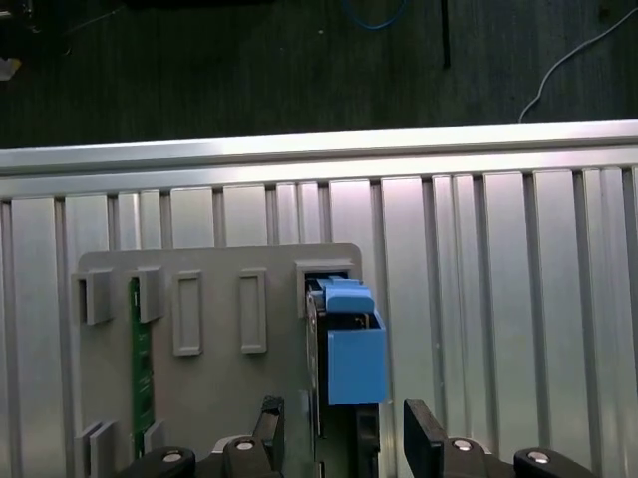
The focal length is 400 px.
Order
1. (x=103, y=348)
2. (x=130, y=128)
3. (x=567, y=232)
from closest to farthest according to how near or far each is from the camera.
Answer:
1. (x=103, y=348)
2. (x=567, y=232)
3. (x=130, y=128)

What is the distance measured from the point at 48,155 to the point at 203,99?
2.888ft

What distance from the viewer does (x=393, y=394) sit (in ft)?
0.97

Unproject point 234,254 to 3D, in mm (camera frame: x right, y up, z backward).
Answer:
(-61, -8, -286)

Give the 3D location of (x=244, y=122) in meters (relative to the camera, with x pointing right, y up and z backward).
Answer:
(-0.207, 0.336, -1.092)

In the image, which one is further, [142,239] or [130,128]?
[130,128]

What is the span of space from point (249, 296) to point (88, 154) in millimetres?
161

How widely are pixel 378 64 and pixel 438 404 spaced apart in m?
1.04

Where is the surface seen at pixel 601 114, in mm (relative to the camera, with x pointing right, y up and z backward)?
(822, 379, -1135)

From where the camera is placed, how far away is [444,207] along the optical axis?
0.30 meters

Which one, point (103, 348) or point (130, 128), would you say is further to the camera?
point (130, 128)

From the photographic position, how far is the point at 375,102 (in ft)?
3.63

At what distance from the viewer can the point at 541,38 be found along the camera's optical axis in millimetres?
1145

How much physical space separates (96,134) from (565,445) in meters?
1.22

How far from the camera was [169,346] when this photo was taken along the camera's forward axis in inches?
11.16

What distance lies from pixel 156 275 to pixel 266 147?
122mm

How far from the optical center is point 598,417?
30.1cm

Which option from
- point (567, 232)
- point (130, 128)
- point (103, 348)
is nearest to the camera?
point (103, 348)

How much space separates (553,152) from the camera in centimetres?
30.3

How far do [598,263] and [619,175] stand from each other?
0.232 ft

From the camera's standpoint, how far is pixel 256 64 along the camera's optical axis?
1.10 metres

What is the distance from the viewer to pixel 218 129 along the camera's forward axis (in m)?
1.09

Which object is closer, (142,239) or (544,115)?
(142,239)
